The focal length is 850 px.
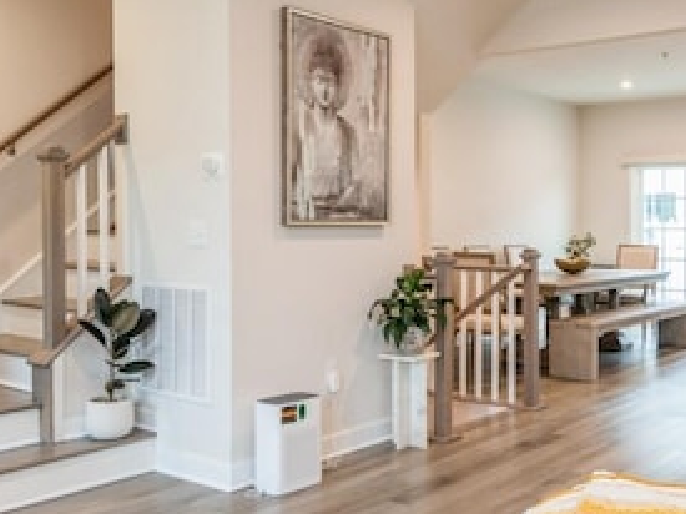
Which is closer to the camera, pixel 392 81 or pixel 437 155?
pixel 392 81

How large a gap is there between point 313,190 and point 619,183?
268 inches

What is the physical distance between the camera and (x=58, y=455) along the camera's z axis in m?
3.97

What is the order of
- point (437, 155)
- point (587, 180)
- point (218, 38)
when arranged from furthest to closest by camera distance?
point (587, 180) → point (437, 155) → point (218, 38)

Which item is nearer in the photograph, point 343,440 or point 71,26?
point 343,440

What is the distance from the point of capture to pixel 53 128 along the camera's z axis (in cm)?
549

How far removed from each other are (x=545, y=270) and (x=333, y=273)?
13.5 feet

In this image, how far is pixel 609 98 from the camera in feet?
31.9

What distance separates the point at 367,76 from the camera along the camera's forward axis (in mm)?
4596

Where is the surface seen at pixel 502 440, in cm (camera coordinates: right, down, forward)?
(92, 104, 479)

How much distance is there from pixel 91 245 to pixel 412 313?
2084mm

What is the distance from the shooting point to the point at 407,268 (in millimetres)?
4925

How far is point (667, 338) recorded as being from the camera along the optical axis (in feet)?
27.1

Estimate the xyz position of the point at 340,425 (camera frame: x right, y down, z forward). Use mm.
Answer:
(-1, 889, 4556)

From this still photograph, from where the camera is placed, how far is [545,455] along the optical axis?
4.45 metres

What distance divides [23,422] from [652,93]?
771 cm

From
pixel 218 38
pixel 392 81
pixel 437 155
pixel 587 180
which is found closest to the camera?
pixel 218 38

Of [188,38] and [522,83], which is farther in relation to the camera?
[522,83]

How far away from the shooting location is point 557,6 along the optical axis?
551cm

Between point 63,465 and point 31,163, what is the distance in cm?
222

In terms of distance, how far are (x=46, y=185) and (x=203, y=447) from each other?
1.46 m

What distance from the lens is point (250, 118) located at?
13.2 ft

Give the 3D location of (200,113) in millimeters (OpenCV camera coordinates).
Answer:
(-666, -688, 4077)
